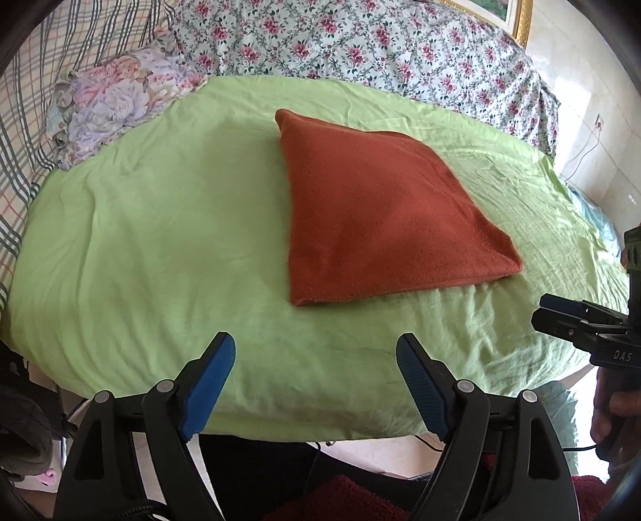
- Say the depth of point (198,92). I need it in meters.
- Maybe 0.459 m.
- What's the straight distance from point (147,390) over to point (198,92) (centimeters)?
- It comes to 65.6 cm.
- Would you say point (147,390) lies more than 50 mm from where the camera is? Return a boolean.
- True
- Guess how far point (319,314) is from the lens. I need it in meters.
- Depth: 0.175 m.
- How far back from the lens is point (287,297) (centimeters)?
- It's roughly 18.0 cm from the lens.
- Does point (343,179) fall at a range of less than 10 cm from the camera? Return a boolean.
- False
